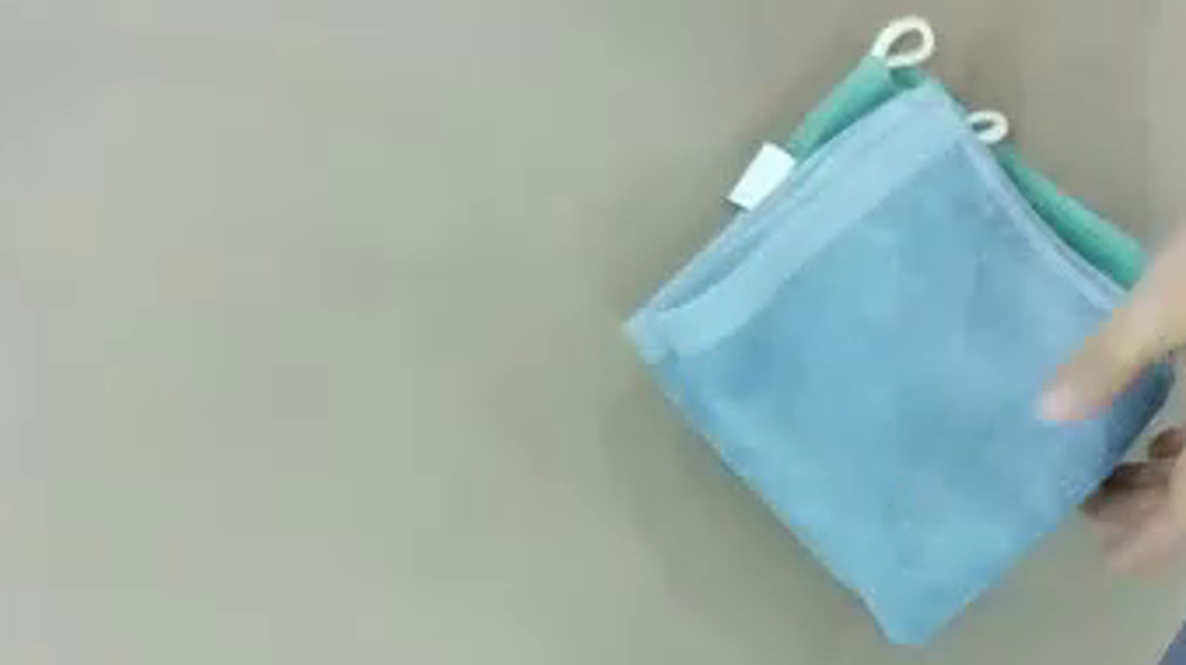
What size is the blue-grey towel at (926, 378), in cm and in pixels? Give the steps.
Real size ≈ 17.5 cm
Opposite edges: (768, 200), (1056, 524)
Apparent size = √((1056 − 768)² + (524 − 200)²) = 433 px
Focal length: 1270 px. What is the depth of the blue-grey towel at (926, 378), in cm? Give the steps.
Depth = focal length × real size / apparent size = 1270 × 17.5 / 433 = 51.3 cm
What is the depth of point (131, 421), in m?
0.513
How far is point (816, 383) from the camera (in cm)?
49.8
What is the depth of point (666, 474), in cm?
53.6
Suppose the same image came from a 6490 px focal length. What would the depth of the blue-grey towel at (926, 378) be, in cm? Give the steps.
Depth = focal length × real size / apparent size = 6490 × 17.5 / 433 = 262.3 cm
